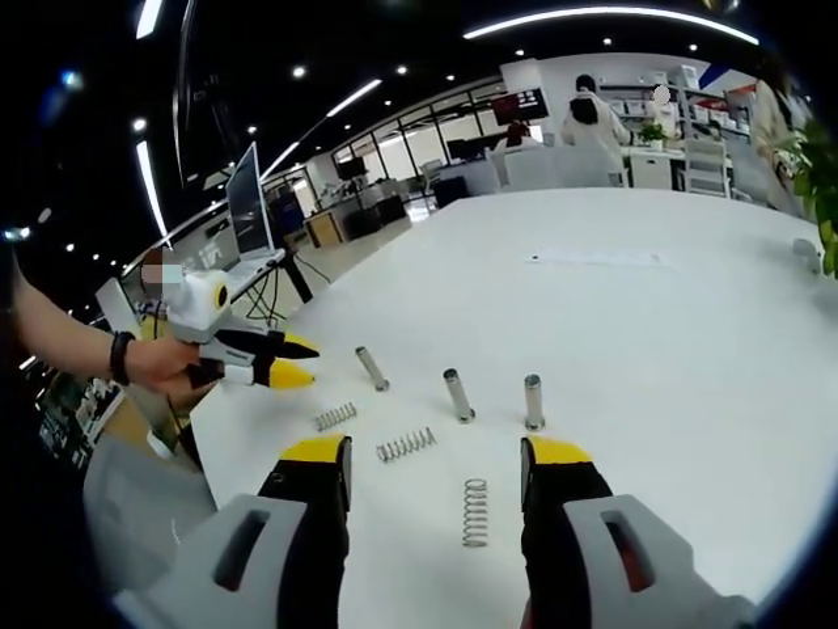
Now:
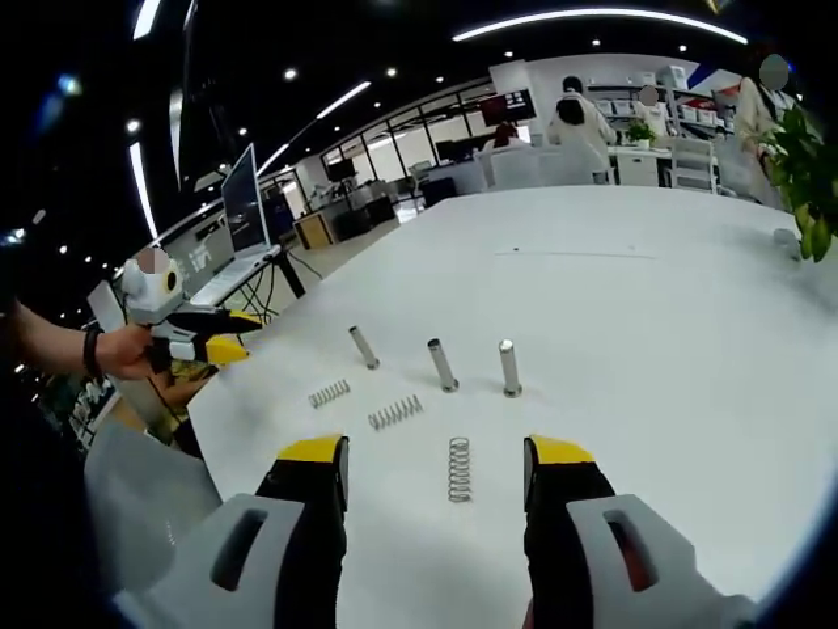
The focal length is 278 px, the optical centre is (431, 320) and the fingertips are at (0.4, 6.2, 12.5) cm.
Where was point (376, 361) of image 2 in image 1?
[385, 382]
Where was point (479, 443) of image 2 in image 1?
[498, 484]
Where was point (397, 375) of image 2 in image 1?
[408, 399]
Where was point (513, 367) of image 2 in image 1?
[538, 401]
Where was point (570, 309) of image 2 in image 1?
[593, 329]
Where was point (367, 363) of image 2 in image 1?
[375, 384]
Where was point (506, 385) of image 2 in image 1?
[528, 418]
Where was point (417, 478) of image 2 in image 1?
[428, 515]
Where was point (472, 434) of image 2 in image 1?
[488, 474]
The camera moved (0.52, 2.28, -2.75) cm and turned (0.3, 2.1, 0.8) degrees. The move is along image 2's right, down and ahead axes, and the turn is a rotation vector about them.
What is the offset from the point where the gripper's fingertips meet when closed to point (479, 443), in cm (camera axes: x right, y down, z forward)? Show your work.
Match in image 1: (498, 484)
Lens distortion: too large to triangulate
Depth by eye: about 20.7 cm
Right of the camera: about 3.9 cm
Down from the camera: about 10.0 cm
Offset = (right, down, depth) - fingertips = (3.9, 10.0, 20.7) - (0.4, 6.2, 12.5) = (3.5, 3.8, 8.2) cm
Between the fingers? no
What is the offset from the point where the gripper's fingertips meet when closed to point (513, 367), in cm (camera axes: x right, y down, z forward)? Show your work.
Match in image 1: (538, 401)
Lens distortion: too large to triangulate
Depth by eye: about 21.9 cm
Right of the camera: about 6.8 cm
Down from the camera: about 3.9 cm
Offset = (right, down, depth) - fingertips = (6.8, 3.9, 21.9) - (0.4, 6.2, 12.5) = (6.4, -2.3, 9.4) cm
Between the fingers? no
